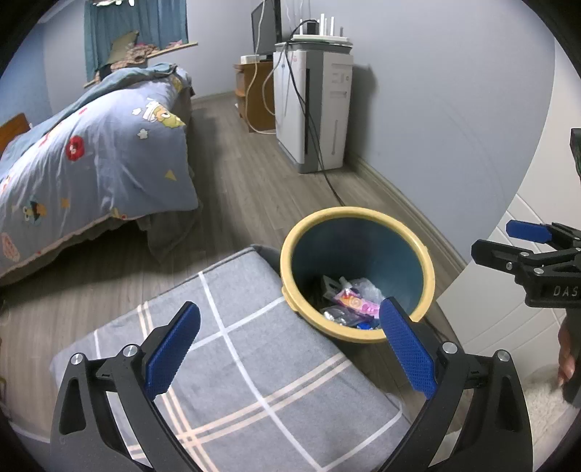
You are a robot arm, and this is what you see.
### Which of these is closer to the viewer: the point at 450,308 or the point at 108,236? Reply in plain English.
The point at 450,308 sits closer.

### Between the point at 276,385 and the point at 334,176, how much farther out is the latter? A rough figure will do. Reply in plain English.
Approximately 753 mm.

### How far off is the point at 265,308 from whoever took this picture? A rough figure will do. Reply in plain English.
Estimated at 320 mm.

### Range to the point at 211,170? A rough figure will do. Reply in plain English.
Looks like 1055 mm.

### What's the camera depth reading for the point at 204,102? A rough figure will do. Reply in plain English.
Maybe 2336 mm.

### If you measured straight from the point at 450,308 to the point at 334,176 with a ruler, what would you get? A rough figure will do. Reply in plain English.
Approximately 747 mm.

### Roughly how far is the point at 108,236 from the point at 211,170 in the actual scene? A rough figure will do. Reply in plain English.
About 609 mm.

